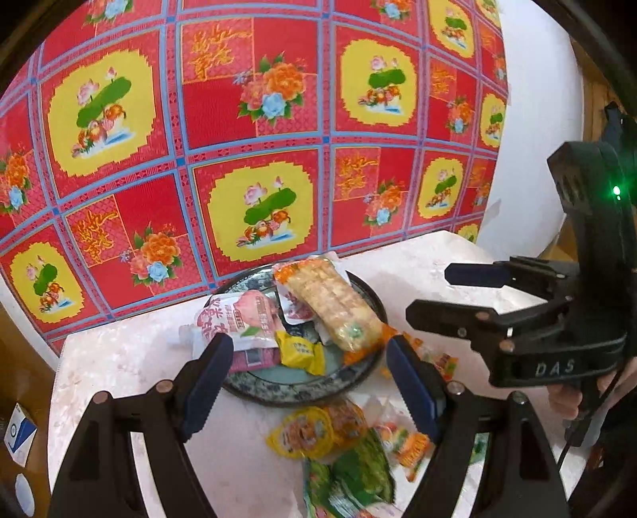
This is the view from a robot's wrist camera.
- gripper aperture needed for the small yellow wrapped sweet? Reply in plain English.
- The physical width of the small yellow wrapped sweet comes out to 2.4 cm.
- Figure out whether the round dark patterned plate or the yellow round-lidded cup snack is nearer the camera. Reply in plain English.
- Comparing how far the yellow round-lidded cup snack and the round dark patterned plate are from the camera, the nearer is the yellow round-lidded cup snack.
